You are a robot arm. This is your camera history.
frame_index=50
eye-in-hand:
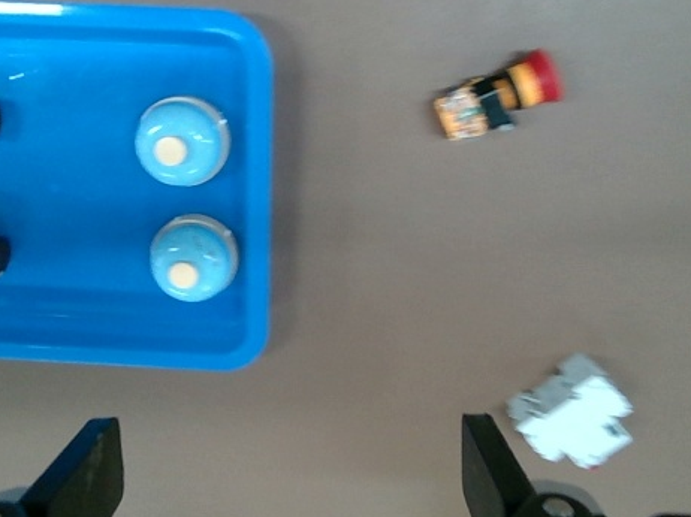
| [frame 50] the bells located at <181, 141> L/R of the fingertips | left |
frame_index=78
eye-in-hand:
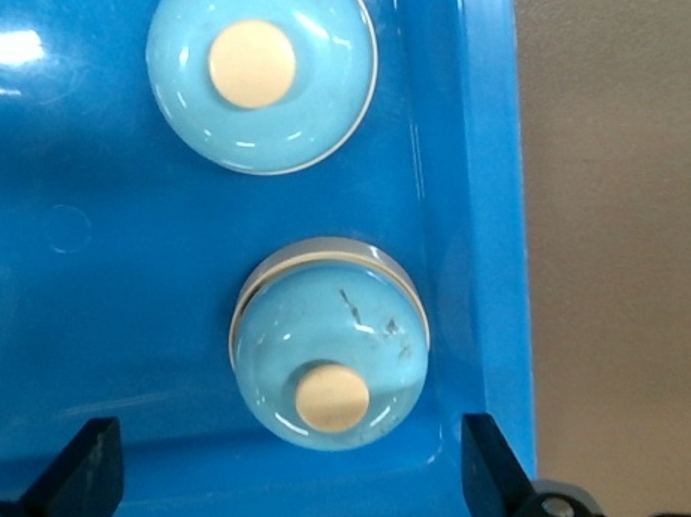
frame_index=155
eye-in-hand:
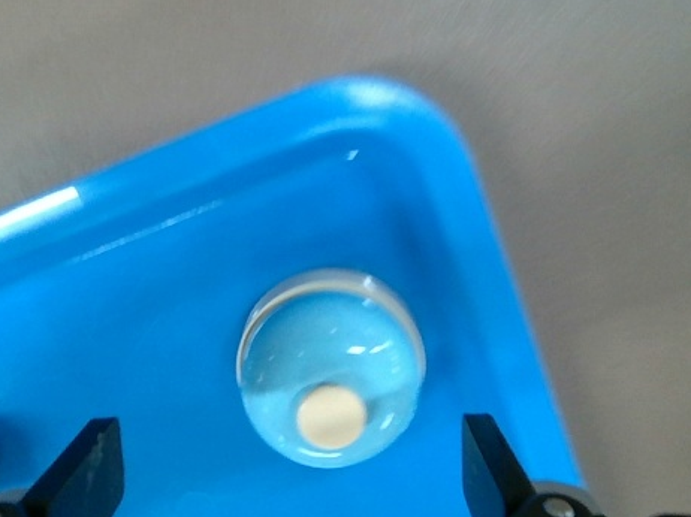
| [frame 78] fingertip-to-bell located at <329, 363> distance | 1.0 in |
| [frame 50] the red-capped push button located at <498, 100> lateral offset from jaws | 4.8 in to the right |
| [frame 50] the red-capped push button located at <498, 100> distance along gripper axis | 8.9 in |
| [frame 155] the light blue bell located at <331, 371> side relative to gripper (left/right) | right |
